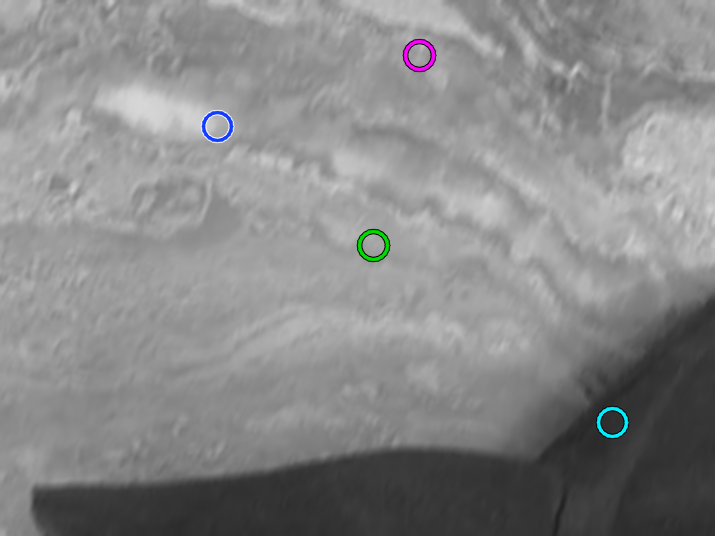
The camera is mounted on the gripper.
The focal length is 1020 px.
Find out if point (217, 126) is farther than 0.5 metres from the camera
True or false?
False.
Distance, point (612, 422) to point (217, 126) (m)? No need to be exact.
0.14 metres.
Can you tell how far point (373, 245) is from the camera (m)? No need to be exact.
0.29 metres.
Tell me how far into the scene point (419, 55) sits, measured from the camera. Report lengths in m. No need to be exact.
0.30 metres.
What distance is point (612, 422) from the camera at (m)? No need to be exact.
0.28 metres.
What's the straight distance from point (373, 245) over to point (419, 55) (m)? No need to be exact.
0.06 metres.
